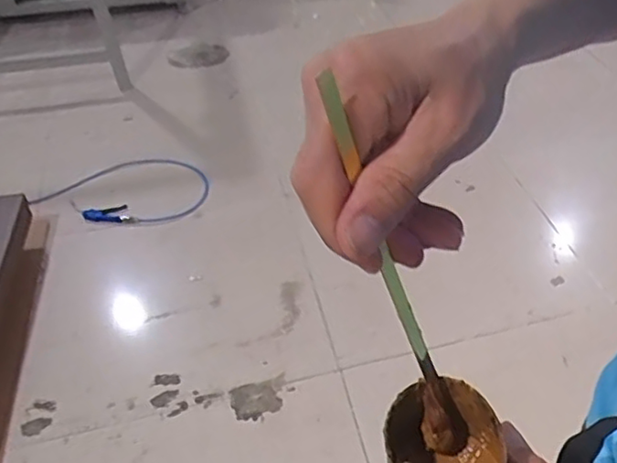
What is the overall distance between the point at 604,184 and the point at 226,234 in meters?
1.277

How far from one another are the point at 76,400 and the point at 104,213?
2.601ft

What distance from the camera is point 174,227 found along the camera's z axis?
2.239 m

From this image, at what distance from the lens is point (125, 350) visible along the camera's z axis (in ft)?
5.900

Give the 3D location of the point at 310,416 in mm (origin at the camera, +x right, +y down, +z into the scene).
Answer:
(6, 466, 1552)

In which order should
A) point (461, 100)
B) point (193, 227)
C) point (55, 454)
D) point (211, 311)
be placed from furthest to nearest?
point (193, 227) → point (211, 311) → point (55, 454) → point (461, 100)

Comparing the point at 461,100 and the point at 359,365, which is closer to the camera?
the point at 461,100

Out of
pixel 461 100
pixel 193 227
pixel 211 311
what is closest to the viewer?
pixel 461 100

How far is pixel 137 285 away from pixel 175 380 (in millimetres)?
412

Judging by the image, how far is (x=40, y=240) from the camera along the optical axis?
7.123 ft

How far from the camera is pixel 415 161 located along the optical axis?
245 mm

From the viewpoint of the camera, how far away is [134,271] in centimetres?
205.7

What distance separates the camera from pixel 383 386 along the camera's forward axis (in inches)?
62.74

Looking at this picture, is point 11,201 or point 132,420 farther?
point 11,201

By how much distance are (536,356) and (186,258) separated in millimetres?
1136

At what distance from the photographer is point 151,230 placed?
2.222 metres

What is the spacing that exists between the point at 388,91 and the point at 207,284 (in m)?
1.770

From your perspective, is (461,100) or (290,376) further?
(290,376)

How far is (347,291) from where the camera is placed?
1942 millimetres

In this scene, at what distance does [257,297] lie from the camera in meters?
1.884

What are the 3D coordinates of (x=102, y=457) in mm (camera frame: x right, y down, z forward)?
(-490, 548, 1548)

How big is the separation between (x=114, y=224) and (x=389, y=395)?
1.181 m

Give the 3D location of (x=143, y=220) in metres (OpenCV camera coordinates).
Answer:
(-0.563, -0.034, 2.272)
